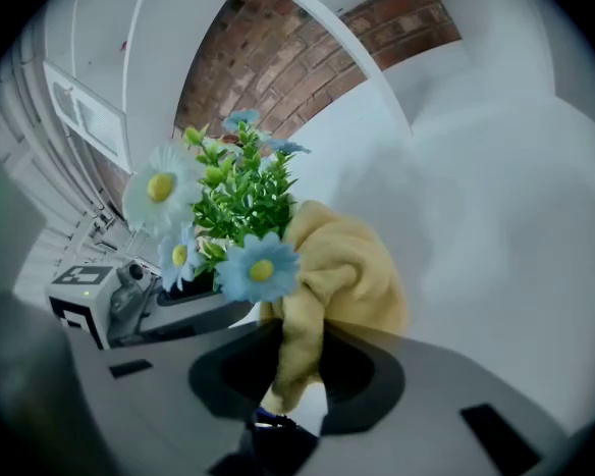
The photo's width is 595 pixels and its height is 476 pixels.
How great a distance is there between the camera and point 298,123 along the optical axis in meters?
0.48

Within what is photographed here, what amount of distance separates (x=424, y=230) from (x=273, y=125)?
609 mm

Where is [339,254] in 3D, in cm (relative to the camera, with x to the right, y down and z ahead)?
(3.0, 1.2, 10.7)

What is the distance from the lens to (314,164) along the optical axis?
332 mm

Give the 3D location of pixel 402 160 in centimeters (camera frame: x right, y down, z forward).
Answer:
(14.4, -10.7, 17.5)

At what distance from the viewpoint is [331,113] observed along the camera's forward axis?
36.1 cm

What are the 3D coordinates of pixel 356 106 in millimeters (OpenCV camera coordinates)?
(149, -335, 311)

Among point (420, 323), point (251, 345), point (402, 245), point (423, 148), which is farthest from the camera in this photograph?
point (423, 148)

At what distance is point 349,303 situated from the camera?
109 millimetres

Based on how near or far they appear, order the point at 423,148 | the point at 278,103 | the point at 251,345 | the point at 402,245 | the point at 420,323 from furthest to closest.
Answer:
the point at 278,103 > the point at 423,148 > the point at 402,245 > the point at 420,323 > the point at 251,345

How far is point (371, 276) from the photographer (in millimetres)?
107

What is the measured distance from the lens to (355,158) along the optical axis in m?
0.24

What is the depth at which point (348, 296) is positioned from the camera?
10.8cm

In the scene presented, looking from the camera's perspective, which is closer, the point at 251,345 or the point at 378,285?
the point at 251,345

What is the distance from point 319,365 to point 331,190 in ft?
0.78

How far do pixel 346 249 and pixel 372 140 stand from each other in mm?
241

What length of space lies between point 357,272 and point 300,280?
4.3 centimetres

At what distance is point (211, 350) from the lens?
0.05 m

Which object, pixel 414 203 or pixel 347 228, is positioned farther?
pixel 414 203

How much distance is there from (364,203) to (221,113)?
2.208ft

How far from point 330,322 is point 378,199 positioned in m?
0.15

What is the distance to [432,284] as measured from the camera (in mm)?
95

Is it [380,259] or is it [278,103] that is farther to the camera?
[278,103]
